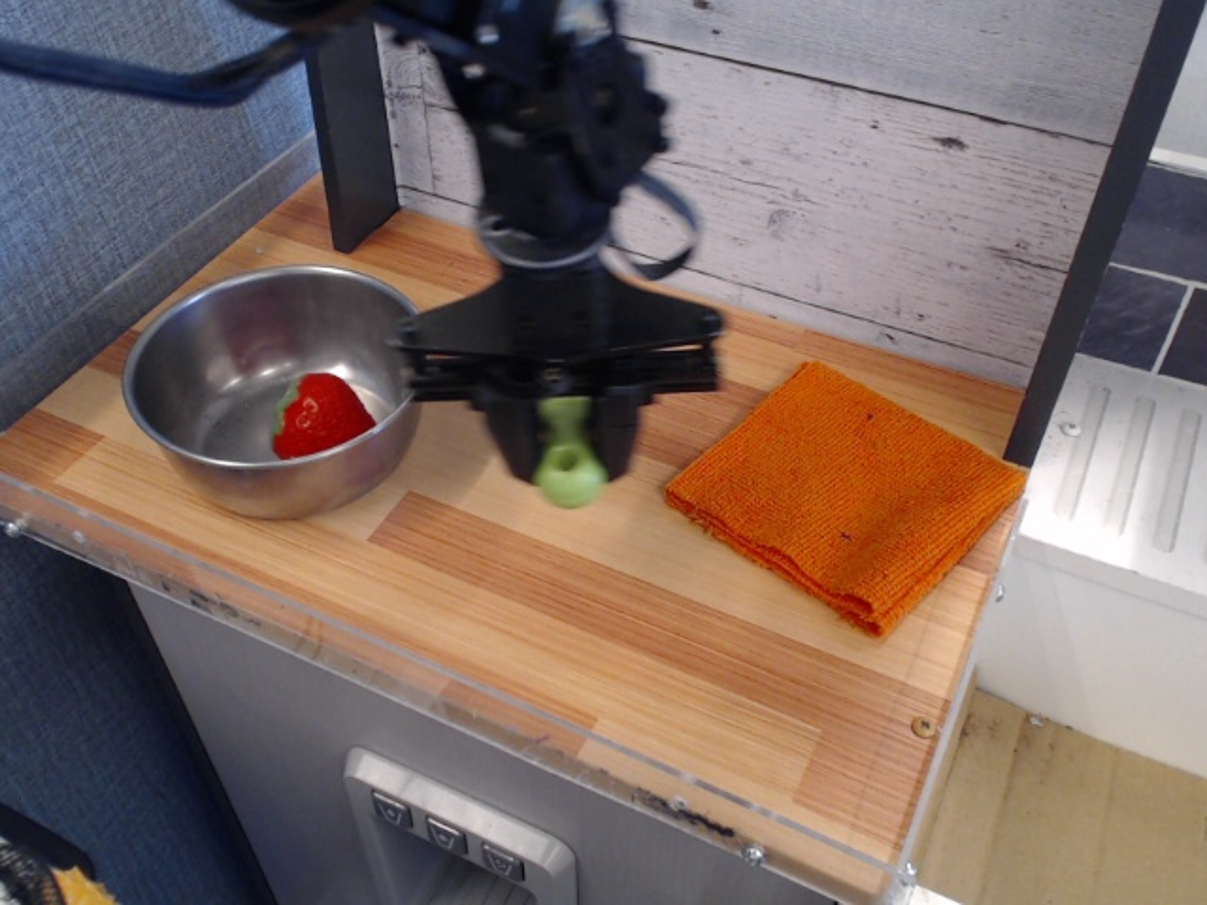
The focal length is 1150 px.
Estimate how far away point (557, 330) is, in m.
0.345
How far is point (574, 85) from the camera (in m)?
0.267
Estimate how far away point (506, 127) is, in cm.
29.2
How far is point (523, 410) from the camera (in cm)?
36.9
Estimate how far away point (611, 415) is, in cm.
37.1
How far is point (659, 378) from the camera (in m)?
0.371
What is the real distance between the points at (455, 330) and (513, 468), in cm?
5.8
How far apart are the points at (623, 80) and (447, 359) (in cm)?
12.3
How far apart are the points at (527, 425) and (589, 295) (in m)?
0.063
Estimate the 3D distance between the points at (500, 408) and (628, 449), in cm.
4.7
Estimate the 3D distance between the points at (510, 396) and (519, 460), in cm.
3.4
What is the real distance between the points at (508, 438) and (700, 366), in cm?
6.8
